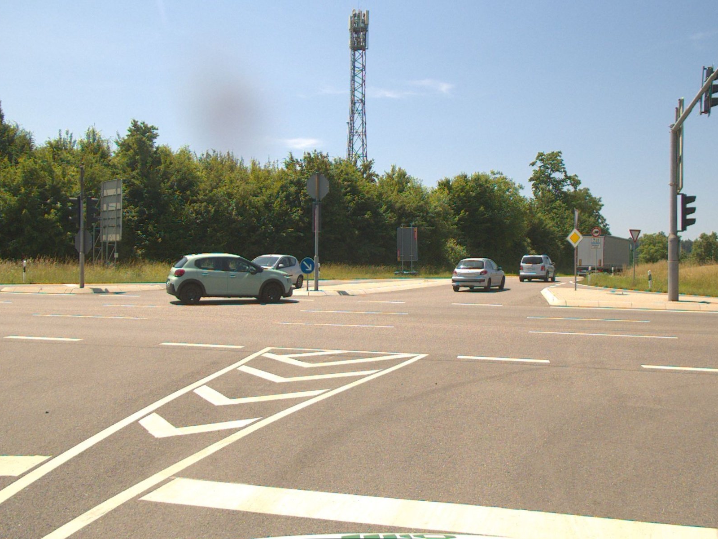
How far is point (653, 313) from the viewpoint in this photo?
20.7 meters

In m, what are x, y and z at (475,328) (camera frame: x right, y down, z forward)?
(2.61, 1.26, 16.27)

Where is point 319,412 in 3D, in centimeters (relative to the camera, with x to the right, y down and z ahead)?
(-40, 139, 743)

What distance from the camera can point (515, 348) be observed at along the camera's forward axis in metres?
13.2

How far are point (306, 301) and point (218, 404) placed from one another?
1596 cm

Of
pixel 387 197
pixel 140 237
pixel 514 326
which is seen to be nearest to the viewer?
pixel 514 326

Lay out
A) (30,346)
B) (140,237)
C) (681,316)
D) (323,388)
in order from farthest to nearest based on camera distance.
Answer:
(140,237)
(681,316)
(30,346)
(323,388)

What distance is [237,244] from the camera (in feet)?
195

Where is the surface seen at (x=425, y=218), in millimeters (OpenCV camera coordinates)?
(6777, -4964, 74234)

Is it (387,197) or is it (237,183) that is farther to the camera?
(387,197)

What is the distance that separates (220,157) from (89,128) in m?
12.6

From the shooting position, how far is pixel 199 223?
56569 mm

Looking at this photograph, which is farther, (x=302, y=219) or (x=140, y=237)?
(x=302, y=219)

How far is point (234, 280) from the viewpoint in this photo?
2259 cm

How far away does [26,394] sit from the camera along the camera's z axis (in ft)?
27.0

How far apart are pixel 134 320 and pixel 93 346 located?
14.7ft

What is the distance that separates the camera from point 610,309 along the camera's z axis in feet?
70.9

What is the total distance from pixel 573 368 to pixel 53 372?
7.48 m

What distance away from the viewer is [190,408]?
7542mm

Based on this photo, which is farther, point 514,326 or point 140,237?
point 140,237

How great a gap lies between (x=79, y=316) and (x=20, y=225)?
34956mm

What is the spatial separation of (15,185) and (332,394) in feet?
153

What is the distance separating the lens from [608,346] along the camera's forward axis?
13517mm
